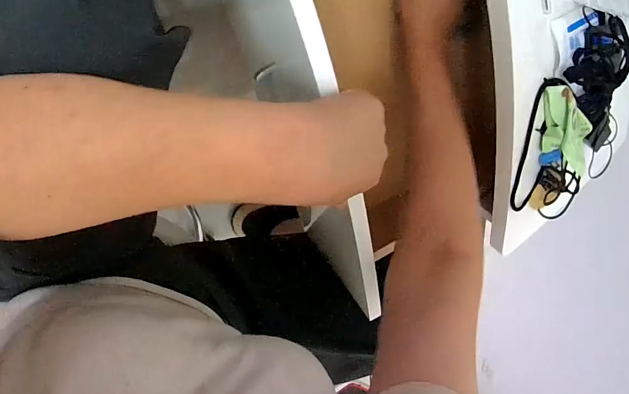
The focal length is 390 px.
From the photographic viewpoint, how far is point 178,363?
20.3 centimetres

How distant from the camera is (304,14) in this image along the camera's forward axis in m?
0.235

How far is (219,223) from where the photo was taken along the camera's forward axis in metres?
0.840

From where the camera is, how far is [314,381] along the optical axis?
0.792 ft

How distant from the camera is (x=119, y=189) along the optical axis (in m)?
0.158

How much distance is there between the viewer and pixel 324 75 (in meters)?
0.259
